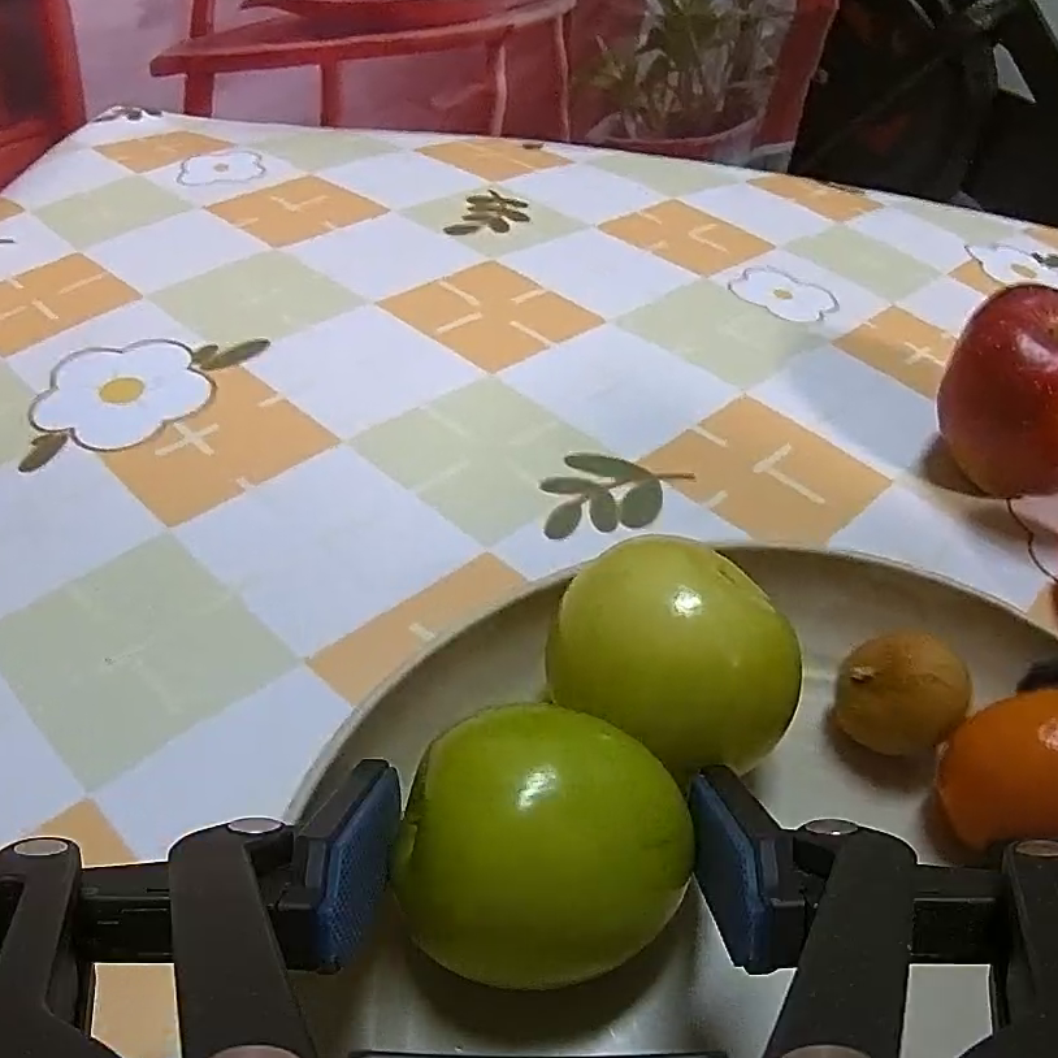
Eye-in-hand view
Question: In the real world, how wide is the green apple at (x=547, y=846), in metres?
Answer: It measures about 0.043 m.

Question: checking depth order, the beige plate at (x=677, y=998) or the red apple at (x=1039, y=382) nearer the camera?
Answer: That would be the beige plate.

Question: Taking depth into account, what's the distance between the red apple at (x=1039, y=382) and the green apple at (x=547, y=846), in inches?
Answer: I get 7.7 in.

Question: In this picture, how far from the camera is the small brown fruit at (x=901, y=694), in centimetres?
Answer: It's 18.3 cm away.

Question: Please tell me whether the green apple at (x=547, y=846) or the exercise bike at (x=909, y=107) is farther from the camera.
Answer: The exercise bike is farther.

